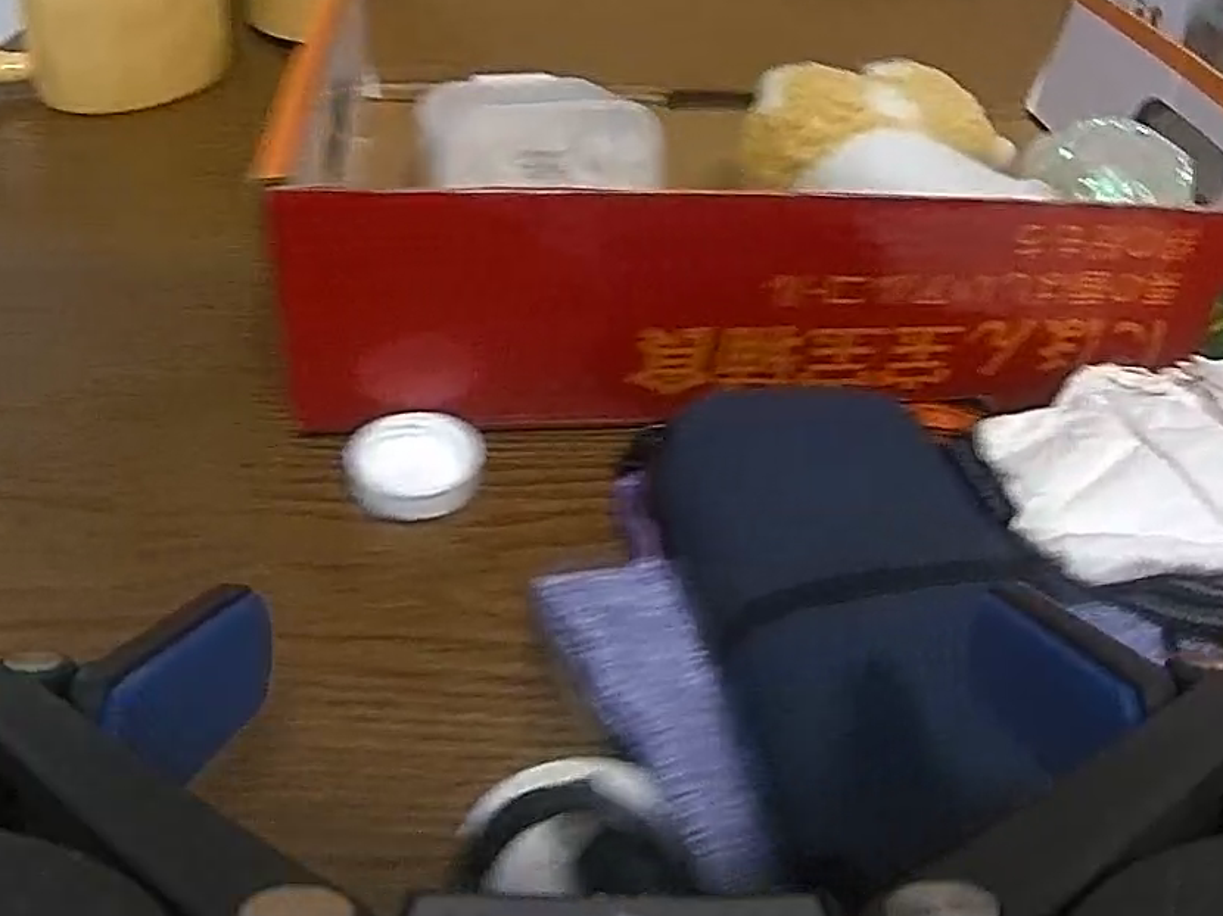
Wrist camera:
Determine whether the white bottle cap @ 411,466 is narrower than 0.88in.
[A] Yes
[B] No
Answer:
B
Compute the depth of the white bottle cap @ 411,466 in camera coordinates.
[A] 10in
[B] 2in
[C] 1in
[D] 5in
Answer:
A
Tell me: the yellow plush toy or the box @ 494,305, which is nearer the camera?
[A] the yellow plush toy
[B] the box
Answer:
B
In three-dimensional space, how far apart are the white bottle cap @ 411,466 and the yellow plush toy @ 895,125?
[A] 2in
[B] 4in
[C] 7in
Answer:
C
